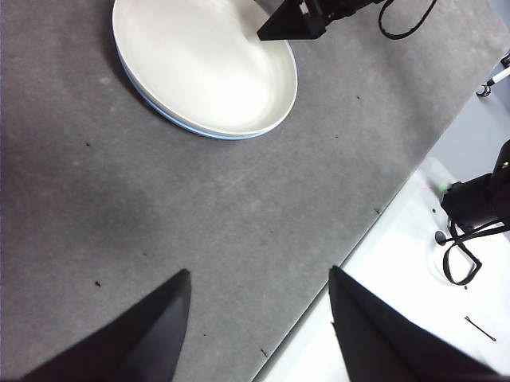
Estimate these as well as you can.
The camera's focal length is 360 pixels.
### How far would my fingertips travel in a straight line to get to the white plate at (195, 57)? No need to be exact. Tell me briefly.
34 cm.

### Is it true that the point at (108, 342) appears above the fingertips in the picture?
No.

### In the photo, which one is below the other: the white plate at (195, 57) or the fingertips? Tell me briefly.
The fingertips appear below the white plate at (195, 57) in the photo.

